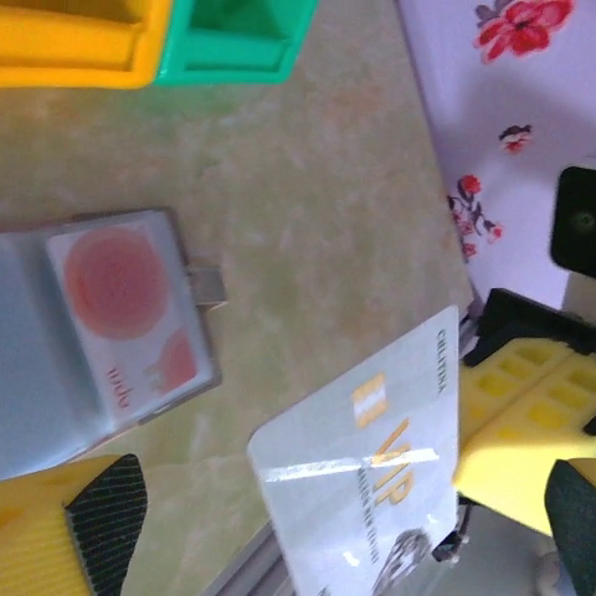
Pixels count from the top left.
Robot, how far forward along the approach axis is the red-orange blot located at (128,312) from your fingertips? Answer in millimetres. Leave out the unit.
126

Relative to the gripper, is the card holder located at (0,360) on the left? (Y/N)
Y

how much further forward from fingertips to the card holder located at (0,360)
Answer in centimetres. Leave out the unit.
7.7

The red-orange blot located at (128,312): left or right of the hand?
left

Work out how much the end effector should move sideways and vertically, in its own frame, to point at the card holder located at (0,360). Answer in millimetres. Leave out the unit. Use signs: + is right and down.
(-132, 38)

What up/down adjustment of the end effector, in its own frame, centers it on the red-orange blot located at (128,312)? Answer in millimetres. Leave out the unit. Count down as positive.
45

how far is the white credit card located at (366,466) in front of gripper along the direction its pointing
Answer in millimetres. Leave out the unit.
6

